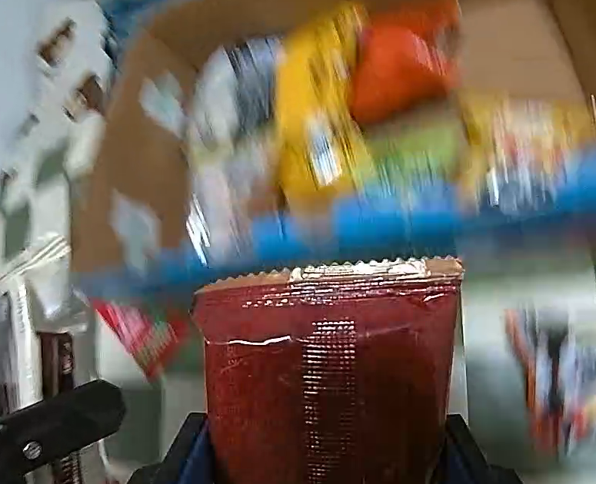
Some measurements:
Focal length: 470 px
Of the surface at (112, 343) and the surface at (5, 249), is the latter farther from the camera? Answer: Yes
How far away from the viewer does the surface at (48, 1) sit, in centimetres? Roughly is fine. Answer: Approx. 139 cm
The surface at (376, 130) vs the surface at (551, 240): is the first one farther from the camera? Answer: Yes
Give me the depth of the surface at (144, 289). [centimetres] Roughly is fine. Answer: Approx. 26 cm
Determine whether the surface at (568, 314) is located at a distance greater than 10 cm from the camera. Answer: Yes
